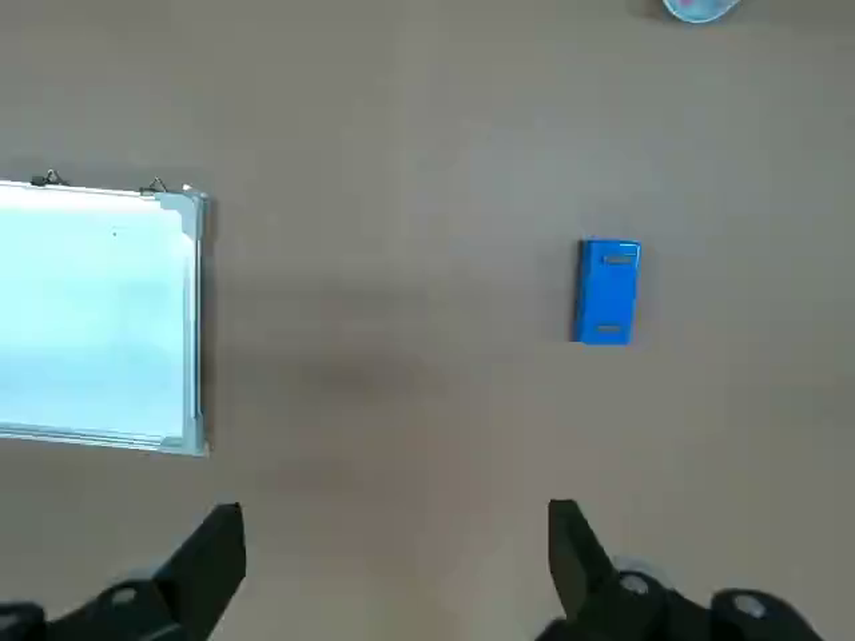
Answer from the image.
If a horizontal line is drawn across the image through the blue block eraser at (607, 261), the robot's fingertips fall below it.
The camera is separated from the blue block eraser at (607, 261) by 20.7 inches.
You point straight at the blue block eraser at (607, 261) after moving 7.4 inches to the right and 2.9 inches up.
